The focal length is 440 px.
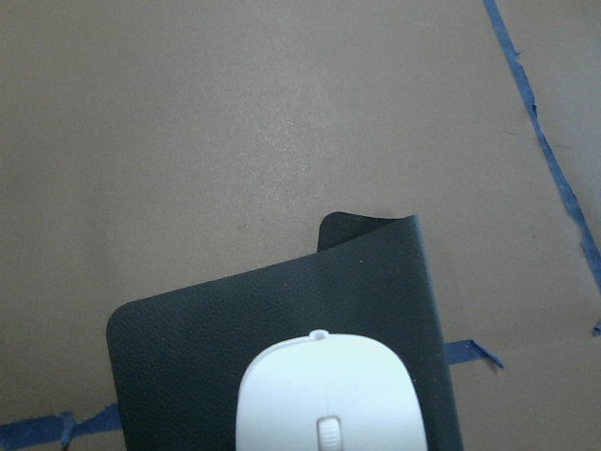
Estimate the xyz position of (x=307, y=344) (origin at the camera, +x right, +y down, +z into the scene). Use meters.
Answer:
(0.002, 0.036, 0.135)

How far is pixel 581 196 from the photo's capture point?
259 millimetres

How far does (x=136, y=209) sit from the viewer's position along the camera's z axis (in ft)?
0.675

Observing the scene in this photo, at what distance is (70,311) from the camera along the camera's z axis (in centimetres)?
18.4

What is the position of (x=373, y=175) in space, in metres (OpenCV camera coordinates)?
(0.039, -0.029, 0.237)

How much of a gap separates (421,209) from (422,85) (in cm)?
8.5

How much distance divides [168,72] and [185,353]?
149 mm

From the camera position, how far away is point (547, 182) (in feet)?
0.846

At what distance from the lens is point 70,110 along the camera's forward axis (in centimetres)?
21.8

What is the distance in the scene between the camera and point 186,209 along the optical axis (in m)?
0.210

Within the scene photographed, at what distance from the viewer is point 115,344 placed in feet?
0.593

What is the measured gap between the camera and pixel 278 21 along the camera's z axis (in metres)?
0.266

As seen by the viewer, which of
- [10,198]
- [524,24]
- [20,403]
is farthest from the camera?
[524,24]

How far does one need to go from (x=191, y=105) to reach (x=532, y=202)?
0.199 metres

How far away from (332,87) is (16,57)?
0.168 meters

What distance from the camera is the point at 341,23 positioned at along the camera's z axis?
27.5 centimetres

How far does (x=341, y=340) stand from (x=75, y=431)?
4.51 inches

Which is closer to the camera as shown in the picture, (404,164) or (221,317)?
(221,317)

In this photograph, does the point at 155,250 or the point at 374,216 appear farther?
the point at 374,216

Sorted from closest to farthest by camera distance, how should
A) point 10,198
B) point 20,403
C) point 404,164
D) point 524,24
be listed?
point 20,403, point 10,198, point 404,164, point 524,24

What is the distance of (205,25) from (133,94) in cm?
6.3

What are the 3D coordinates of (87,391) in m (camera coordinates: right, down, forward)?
(-0.085, 0.065, 0.175)
